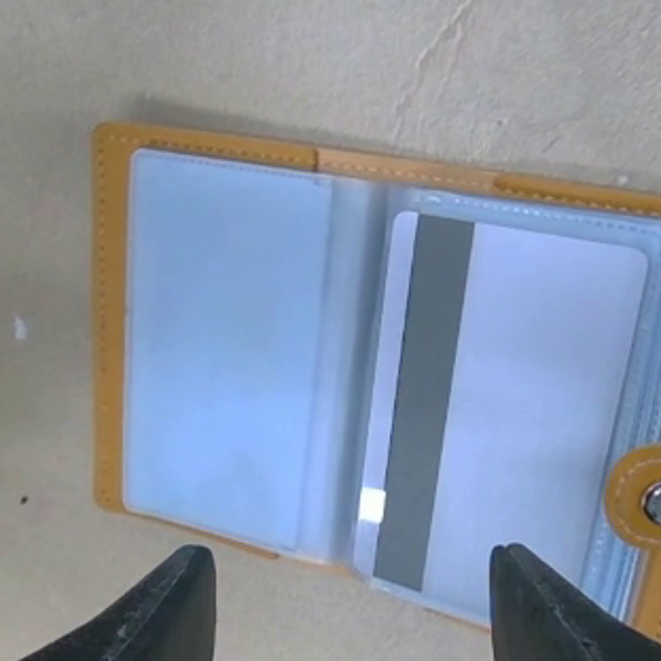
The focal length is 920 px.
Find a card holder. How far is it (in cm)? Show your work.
Location: (407, 337)
Edge pixels: (407, 596), (467, 170)
Size in the image = √((467 - 407)² + (596 - 170)²) = 430 px
Physical size ≈ 9.6 cm
Distance = focal length · physical size / size in the image = 920 · 9.6 / 430 = 20.5 cm
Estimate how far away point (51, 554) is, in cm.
29.2
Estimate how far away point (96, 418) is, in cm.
24.6
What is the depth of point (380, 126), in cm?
20.4
